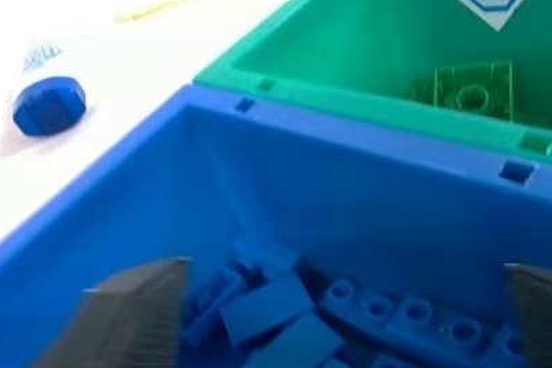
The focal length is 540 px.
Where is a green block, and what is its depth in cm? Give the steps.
Pixel: (471, 88)
Edge pixels: (435, 90), (511, 90)
Apparent span = 511 − 435 = 76 px
Physical span ≈ 3.5 cm
Distance = focal length × physical span ÷ apparent span = 540 × 3.5 ÷ 76 = 24.9 cm
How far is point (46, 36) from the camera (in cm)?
51.5
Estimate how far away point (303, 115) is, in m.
0.176
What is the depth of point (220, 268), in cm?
23.6
